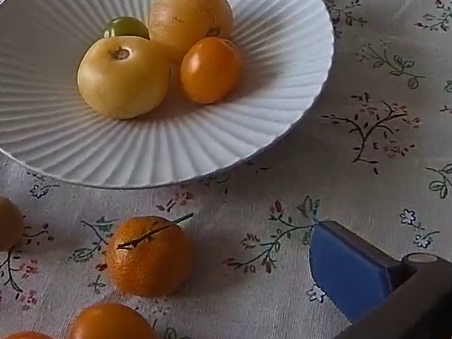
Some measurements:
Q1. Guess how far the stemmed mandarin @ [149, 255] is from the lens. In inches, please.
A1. That's 8.7 inches.

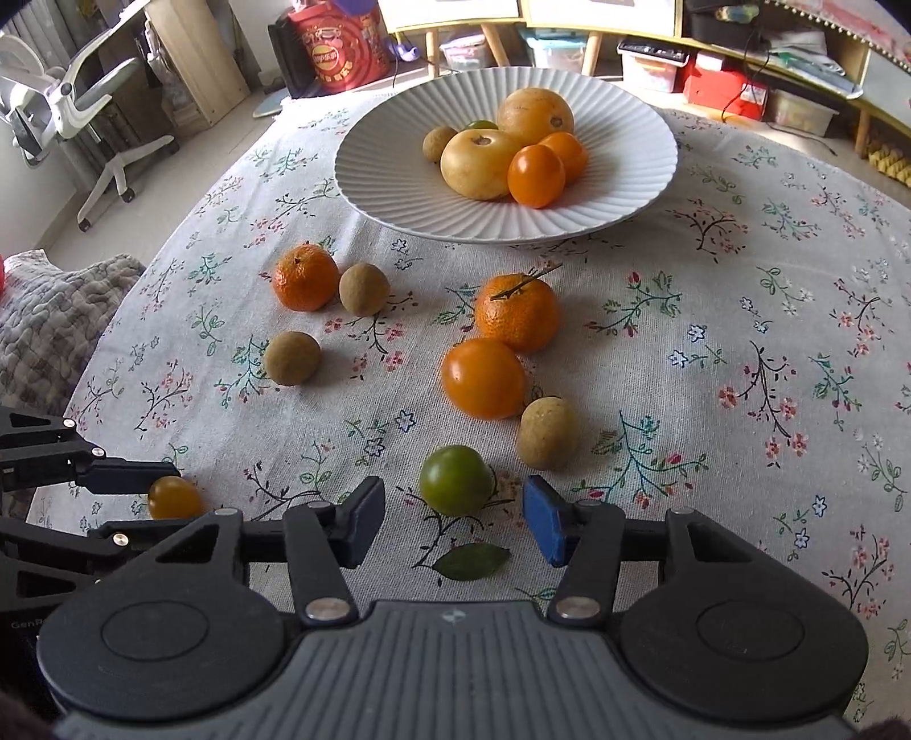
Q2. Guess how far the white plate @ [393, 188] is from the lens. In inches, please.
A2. That's 8.9 inches.

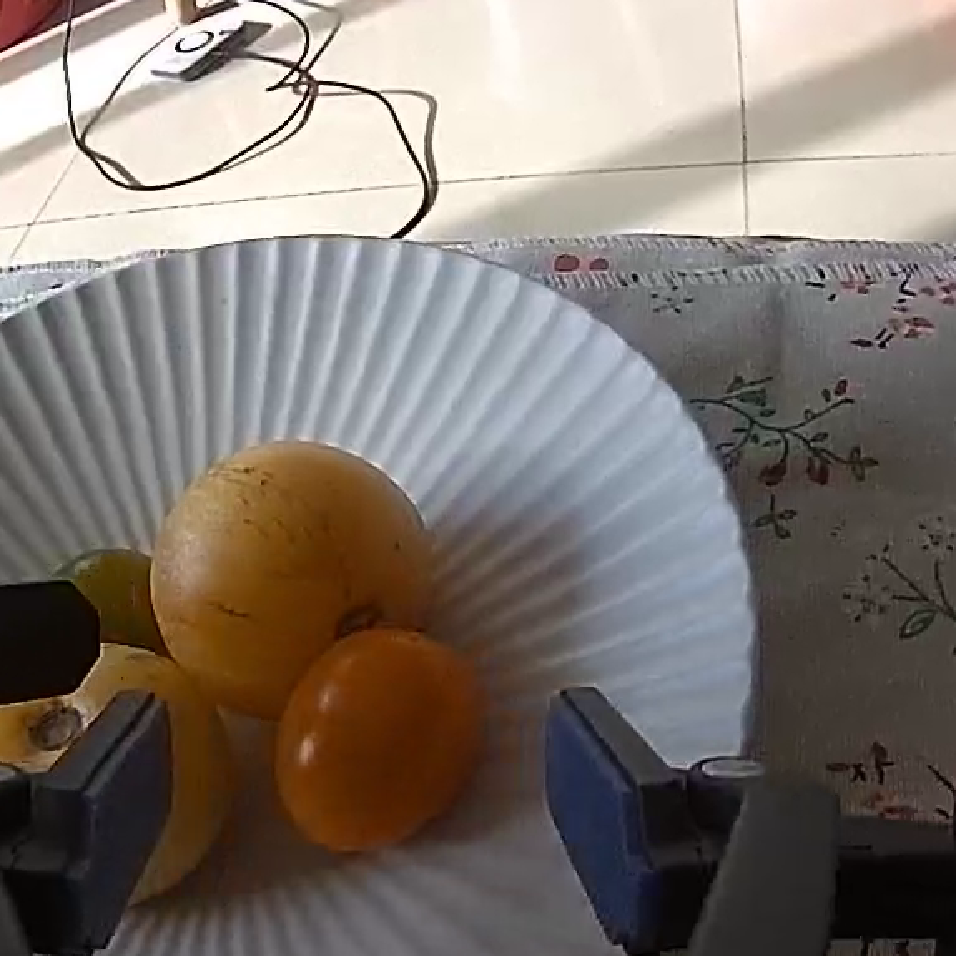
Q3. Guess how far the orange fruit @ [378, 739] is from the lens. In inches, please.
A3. That's 7.3 inches.

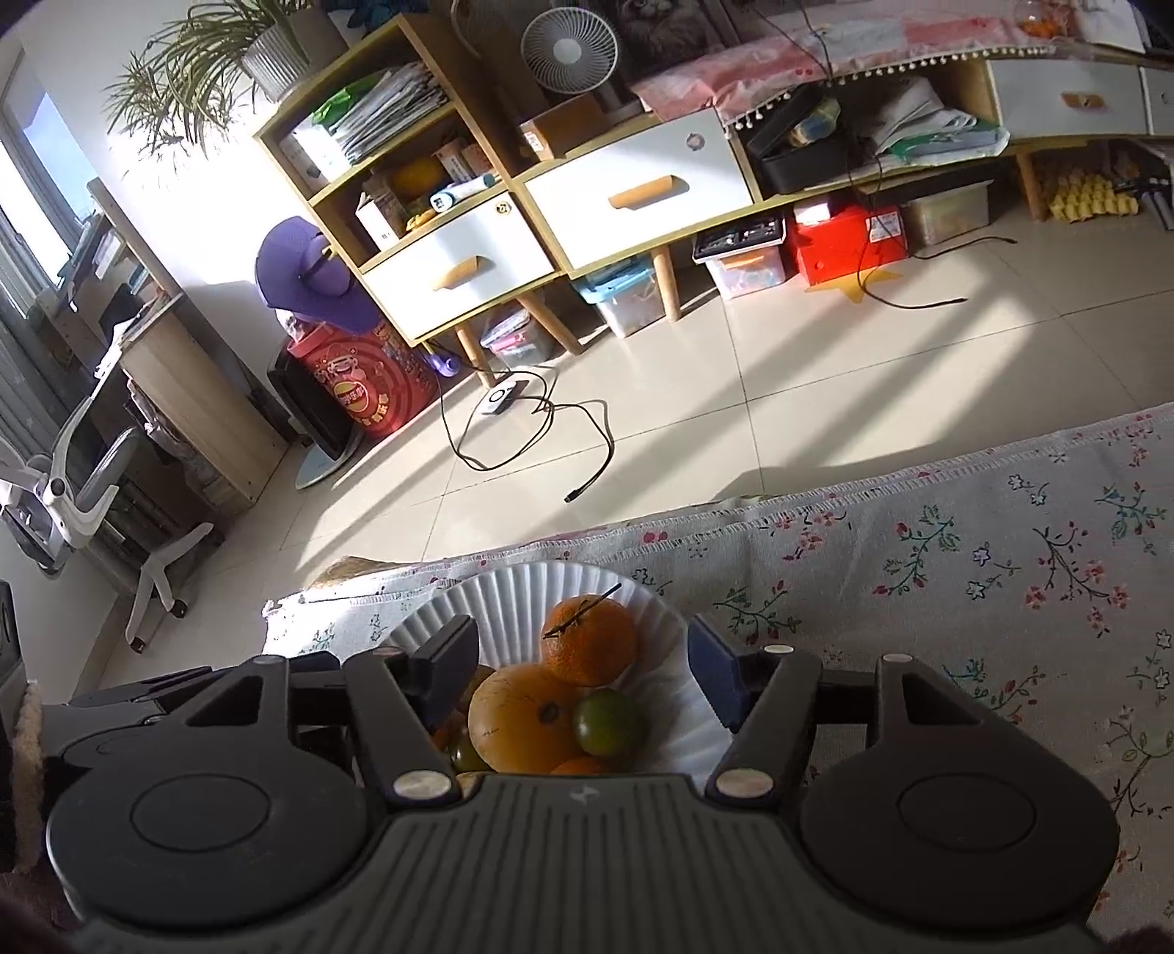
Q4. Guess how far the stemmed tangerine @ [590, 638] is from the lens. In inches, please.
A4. That's 7.8 inches.

